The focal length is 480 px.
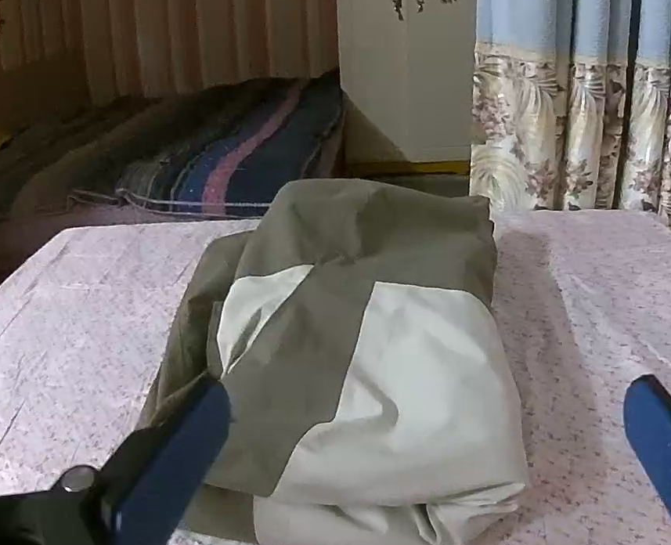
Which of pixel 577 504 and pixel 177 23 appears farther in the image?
pixel 177 23

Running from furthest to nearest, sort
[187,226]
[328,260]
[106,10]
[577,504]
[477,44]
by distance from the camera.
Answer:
[106,10], [187,226], [477,44], [328,260], [577,504]

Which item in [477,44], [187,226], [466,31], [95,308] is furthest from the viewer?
[466,31]

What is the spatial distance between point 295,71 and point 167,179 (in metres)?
1.90

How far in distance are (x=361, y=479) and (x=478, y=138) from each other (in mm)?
599

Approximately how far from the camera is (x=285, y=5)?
2874 millimetres

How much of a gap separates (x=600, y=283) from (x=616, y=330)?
9.0cm

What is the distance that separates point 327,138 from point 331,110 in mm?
371

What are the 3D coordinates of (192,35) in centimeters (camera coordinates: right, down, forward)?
(-108.4, -163.0, 304.2)

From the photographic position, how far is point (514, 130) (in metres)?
0.65

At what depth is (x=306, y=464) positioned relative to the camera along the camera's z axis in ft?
0.80

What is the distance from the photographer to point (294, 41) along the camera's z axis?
9.845 feet

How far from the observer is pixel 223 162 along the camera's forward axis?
1620mm

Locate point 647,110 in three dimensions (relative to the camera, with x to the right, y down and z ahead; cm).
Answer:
(44.5, -23.3, 56.3)

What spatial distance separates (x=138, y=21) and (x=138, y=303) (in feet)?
10.86

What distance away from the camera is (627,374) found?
0.36 m

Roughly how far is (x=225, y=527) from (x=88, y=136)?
8.211 feet

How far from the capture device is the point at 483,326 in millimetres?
316

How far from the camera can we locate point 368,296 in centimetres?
34.8

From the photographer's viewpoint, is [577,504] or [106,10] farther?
[106,10]

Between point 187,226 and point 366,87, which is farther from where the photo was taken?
point 366,87

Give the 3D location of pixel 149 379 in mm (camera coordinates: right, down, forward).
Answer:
(-185, 104, 441)

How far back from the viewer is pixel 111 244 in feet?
2.30
